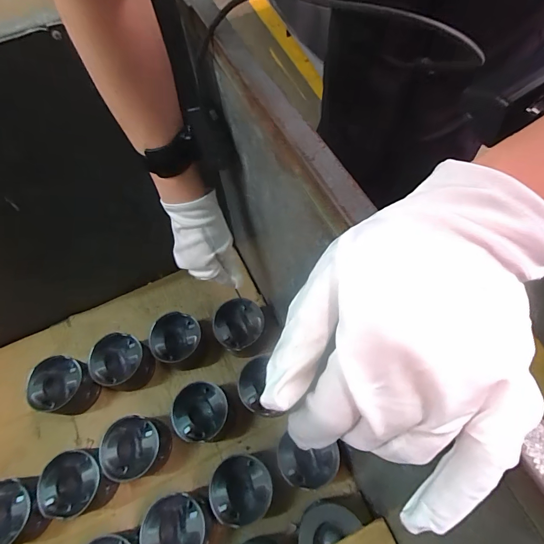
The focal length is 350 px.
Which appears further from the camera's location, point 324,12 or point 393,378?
point 324,12

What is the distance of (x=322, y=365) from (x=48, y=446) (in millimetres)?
641

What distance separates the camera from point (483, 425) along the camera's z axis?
136mm

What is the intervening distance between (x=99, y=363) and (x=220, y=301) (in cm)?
23.6

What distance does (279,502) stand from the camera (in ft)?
1.699

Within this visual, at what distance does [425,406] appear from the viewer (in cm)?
13.8

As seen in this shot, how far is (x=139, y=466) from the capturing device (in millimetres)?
535

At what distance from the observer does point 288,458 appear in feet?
1.618

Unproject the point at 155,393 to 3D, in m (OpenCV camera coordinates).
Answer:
(-0.207, 0.215, 0.617)

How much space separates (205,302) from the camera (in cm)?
68.8

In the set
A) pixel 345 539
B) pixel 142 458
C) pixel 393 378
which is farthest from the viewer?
pixel 142 458

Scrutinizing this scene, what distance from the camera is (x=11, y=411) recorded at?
59.7 cm

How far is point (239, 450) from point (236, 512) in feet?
0.315

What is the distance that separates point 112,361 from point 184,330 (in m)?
0.128

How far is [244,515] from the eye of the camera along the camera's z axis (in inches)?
18.93

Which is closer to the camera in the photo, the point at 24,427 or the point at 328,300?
the point at 328,300

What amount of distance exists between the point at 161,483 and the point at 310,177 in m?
0.551

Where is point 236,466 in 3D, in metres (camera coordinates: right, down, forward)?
(-0.052, 0.287, 0.515)

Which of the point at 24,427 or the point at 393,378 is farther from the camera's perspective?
the point at 24,427

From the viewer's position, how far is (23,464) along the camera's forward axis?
0.558 m

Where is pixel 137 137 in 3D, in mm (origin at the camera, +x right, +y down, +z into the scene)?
(-136, -136, 354)

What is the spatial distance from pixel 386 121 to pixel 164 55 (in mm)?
276

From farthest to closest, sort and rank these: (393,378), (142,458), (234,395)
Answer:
(234,395), (142,458), (393,378)
